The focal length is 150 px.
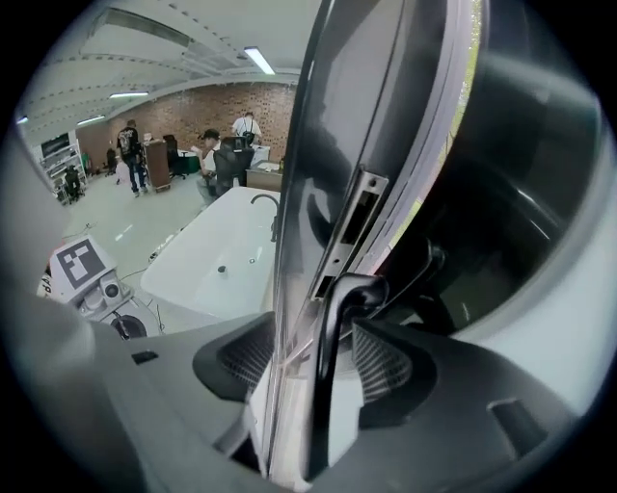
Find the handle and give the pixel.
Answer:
(333,367)

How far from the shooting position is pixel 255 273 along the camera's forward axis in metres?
0.765

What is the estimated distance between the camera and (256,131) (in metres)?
2.910

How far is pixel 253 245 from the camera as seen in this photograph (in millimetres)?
936

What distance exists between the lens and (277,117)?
2770 millimetres

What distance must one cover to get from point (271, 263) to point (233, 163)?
1.789m

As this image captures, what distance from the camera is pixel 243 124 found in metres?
2.763

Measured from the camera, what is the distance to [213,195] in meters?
2.214

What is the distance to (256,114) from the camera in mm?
2695

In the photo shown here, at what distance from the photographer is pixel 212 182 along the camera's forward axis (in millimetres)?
2192

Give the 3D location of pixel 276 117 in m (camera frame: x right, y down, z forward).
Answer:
(-0.841, -2.980, 2.771)

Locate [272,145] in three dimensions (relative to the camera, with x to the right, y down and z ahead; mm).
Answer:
(-994, -2464, 3216)
